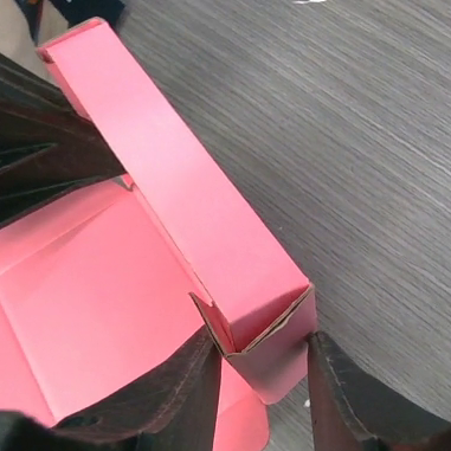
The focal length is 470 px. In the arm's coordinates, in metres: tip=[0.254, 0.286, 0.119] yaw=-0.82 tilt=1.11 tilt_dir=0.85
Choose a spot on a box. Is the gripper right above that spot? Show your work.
Box: pixel (187, 176)
Where the gripper would land: (262, 339)
Gap right in the picture ≈ -0.016 m
Gap up in the picture ≈ 0.044 m
Picture right, in the arm's axes = (cos(yaw), sin(yaw)) = (cos(-0.82), sin(-0.82)) = (0.682, -0.731)
Picture up, in the arm's axes = (-sin(yaw), cos(yaw)) = (0.731, 0.682)
Move = gap right × picture right + gap up × picture up = -0.016 × (0.682, -0.731) + 0.044 × (0.731, 0.682) = (0.021, 0.042) m
Target = tip + move = (0.254, 0.286) + (0.021, 0.042) = (0.275, 0.328) m
Length of the move = √(0.021² + 0.042²) = 0.047 m
Lined up (within 0.02 m)? 0.047 ≥ 0.02, so no
